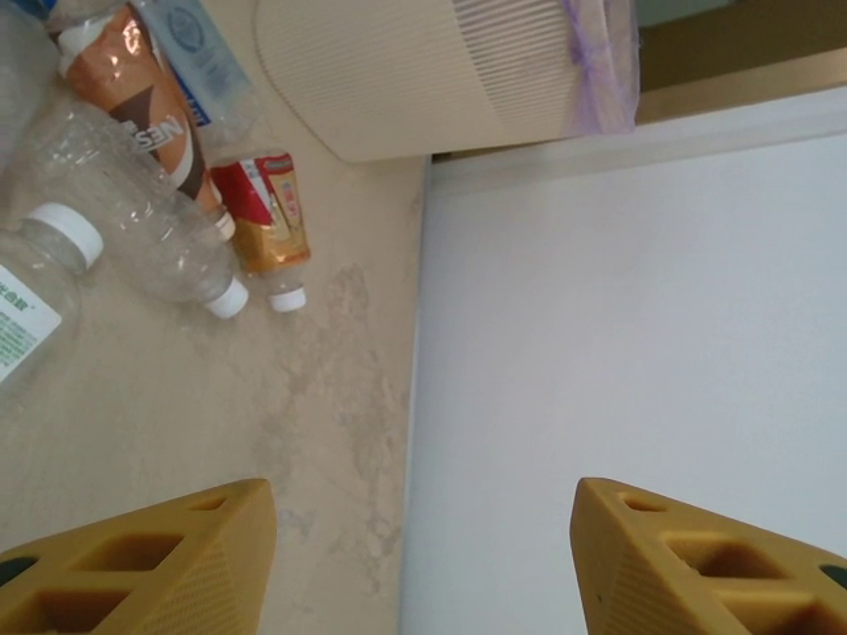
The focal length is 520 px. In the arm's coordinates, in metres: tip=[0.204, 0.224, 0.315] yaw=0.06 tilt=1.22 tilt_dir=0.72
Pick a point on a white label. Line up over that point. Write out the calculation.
White label: at (28, 318)
Spot straight below the gripper: left of the image
Gap right in the image ≈ 0.062 m
Gap up in the image ≈ 0.057 m
Image right, in the arm's axes = (cos(yaw), sin(yaw)) = (cos(0.06), sin(0.06)) = (0.998, 0.060)
Image up, in the arm's axes = (-sin(yaw), cos(yaw)) = (-0.060, 0.998)
Move = gap right × image right + gap up × image up = 0.062 × (0.998, 0.060) + 0.057 × (-0.060, 0.998) = (0.058, 0.061) m
Goal = tip + move = (0.204, 0.224) + (0.058, 0.061) = (0.262, 0.285) m
Length of the move = √(0.058² + 0.061²) = 0.084 m
Already lined up (within 0.02 m)? 0.084 ≥ 0.02, so no
